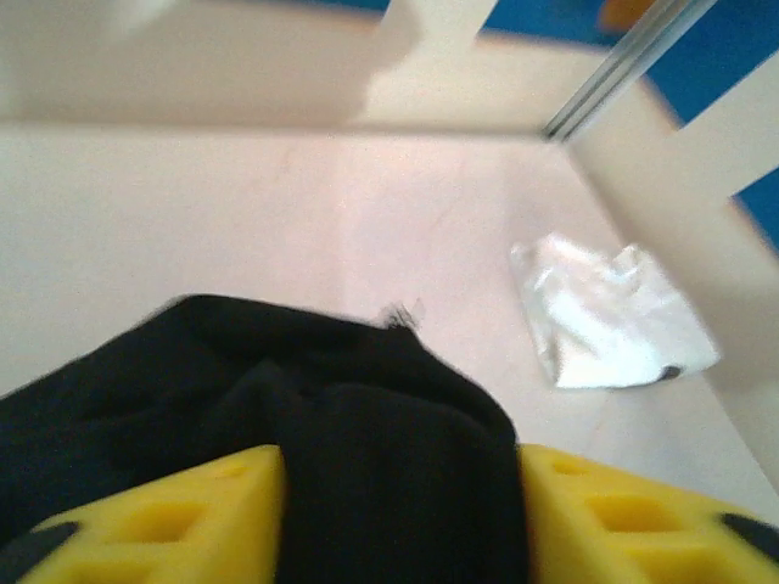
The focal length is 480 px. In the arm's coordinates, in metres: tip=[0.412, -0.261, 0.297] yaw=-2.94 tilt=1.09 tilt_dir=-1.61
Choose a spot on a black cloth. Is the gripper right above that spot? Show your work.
Black cloth: pixel (404, 487)
Where the gripper would land: (398, 469)
Gap right in the image: about -0.001 m
Gap up in the image: about -0.004 m
Image right, in the arm's axes = (cos(yaw), sin(yaw)) = (cos(-2.94), sin(-2.94)) = (-0.980, -0.200)
Image up, in the arm's axes = (-sin(yaw), cos(yaw)) = (0.200, -0.980)
Move = gap right * image right + gap up * image up = -0.001 * (-0.980, -0.200) + (-0.004) * (0.200, -0.980) = (0.000, 0.004) m
Goal = tip + move = (0.412, -0.261) + (0.000, 0.004) = (0.412, -0.257) m
Distance to move = sqrt(0.000^2 + 0.004^2) = 0.004 m
Lined up (within 0.02 m)? 0.004 < 0.02, so yes
